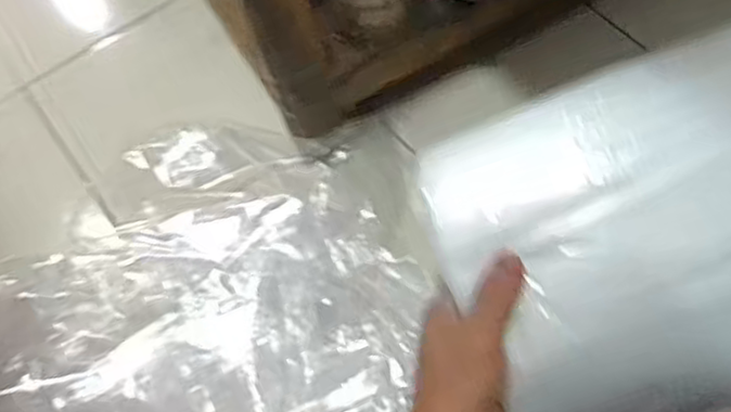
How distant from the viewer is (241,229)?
761mm

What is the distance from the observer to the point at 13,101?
91.2 centimetres

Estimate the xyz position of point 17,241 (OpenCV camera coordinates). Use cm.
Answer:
(-36.2, 3.6, 82.6)

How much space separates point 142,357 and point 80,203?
224mm

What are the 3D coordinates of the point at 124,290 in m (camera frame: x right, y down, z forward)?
(-0.226, 0.079, 0.735)

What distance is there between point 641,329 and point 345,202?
39.4cm

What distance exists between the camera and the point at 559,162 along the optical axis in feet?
1.399

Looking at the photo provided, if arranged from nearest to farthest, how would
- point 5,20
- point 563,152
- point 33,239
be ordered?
point 563,152, point 33,239, point 5,20

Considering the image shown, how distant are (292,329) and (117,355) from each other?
15.9 centimetres

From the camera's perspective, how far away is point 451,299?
449 mm

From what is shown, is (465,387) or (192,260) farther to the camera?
(192,260)

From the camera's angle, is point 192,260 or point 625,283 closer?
point 625,283

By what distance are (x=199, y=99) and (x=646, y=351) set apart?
63.0 cm

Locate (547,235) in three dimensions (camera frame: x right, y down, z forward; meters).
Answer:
(0.107, 0.017, 0.429)

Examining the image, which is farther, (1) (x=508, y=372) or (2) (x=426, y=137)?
(2) (x=426, y=137)

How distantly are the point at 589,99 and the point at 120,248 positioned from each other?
51.4 cm

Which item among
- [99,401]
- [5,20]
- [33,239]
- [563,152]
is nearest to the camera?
[563,152]

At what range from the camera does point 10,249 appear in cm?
81.9

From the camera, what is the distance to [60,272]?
0.744m

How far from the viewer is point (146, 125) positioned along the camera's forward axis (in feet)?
2.937

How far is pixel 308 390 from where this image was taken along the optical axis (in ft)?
2.283

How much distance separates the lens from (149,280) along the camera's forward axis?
2.419 ft

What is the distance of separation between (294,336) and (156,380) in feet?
0.421
